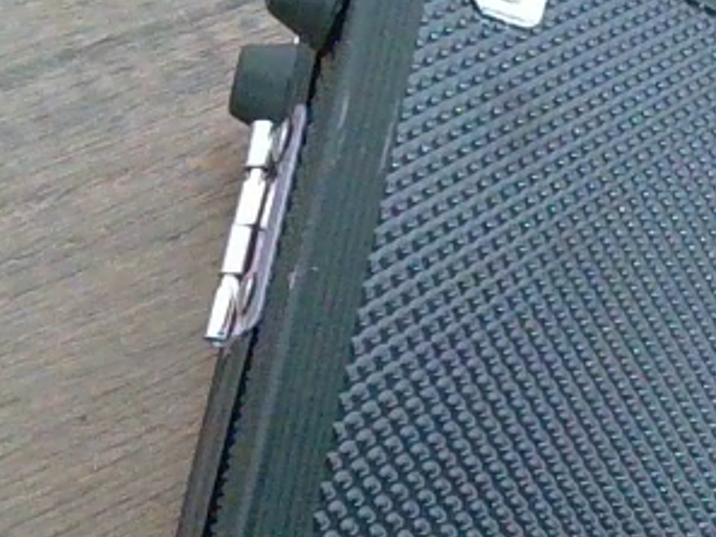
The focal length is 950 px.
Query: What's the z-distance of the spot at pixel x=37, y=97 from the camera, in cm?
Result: 16.4 centimetres
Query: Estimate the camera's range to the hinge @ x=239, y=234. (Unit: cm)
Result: 13.0 centimetres
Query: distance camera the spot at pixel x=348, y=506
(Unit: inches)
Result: 3.7 inches
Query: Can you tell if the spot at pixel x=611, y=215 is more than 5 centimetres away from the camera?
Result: yes
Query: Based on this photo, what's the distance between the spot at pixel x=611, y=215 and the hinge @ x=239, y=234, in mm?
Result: 49 millimetres
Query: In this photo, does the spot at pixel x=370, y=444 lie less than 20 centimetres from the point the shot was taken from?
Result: yes
